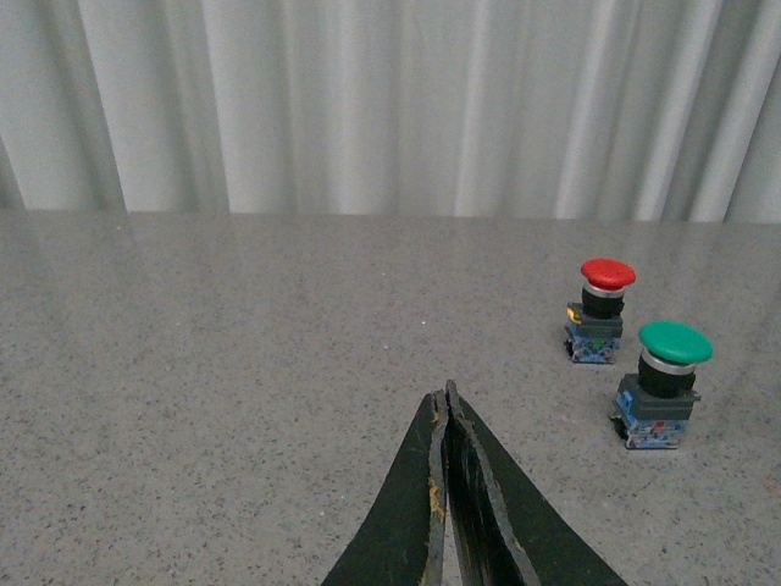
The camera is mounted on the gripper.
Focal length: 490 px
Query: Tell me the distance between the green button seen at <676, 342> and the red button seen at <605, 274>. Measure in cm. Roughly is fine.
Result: roughly 9 cm
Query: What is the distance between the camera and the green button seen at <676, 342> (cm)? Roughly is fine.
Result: roughly 27 cm
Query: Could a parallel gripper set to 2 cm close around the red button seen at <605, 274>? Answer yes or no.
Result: no
